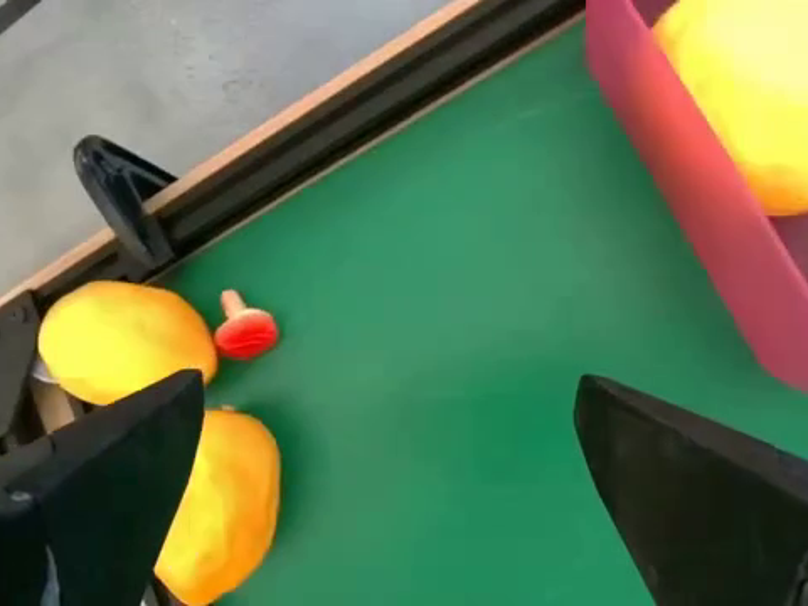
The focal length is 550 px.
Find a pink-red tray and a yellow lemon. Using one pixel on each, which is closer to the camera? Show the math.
Pink-red tray: pixel (785, 263), depth ≈ 15.4 cm
Yellow lemon: pixel (122, 335), depth ≈ 22.4 cm
Compare the depths: 15.4 < 22.4
Closer: pink-red tray
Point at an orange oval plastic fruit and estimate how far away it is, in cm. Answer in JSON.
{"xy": [770, 56], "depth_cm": 16.8}
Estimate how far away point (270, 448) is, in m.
0.23
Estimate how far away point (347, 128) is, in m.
0.25
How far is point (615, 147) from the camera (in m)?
0.23
